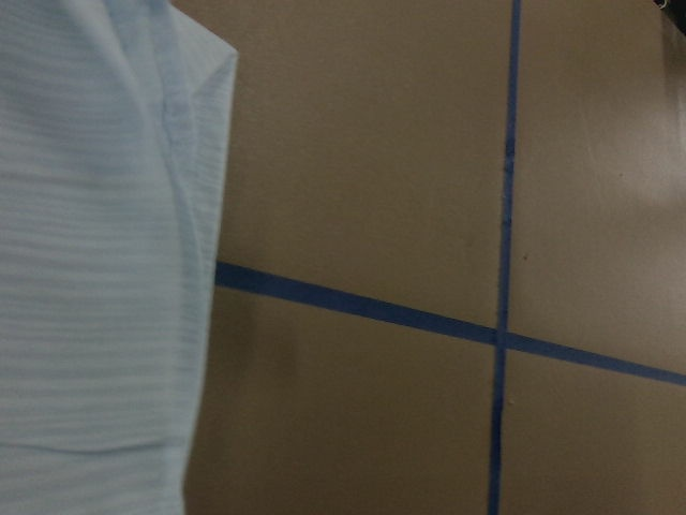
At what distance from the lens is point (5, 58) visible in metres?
0.167

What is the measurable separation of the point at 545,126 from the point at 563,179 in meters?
0.042

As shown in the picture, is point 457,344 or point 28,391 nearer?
point 28,391

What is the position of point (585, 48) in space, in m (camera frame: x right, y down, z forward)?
(0.208, -0.178, 0.426)

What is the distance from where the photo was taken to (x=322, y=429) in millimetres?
220

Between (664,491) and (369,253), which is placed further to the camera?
(664,491)

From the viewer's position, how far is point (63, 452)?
0.526ft

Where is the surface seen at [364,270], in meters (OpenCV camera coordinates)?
(0.010, 0.007, 0.247)

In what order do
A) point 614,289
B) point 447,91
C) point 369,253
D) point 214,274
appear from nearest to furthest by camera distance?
point 214,274, point 369,253, point 447,91, point 614,289

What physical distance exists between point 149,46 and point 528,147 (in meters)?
0.259

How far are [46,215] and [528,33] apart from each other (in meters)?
0.353

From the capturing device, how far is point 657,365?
1.383 ft

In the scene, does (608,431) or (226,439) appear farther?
(608,431)

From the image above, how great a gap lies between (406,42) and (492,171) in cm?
9.8

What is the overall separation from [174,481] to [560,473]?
0.253 metres

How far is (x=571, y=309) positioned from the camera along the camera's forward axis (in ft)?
1.165

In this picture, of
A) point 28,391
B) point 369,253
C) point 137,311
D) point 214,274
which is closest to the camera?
point 28,391

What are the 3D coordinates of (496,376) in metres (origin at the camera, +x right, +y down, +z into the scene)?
(0.091, 0.072, 0.296)

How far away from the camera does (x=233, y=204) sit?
0.689ft

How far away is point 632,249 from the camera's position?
425 millimetres

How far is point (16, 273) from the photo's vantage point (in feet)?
0.520

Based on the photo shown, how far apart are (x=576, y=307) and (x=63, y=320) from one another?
326mm

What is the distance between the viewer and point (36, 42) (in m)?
0.174
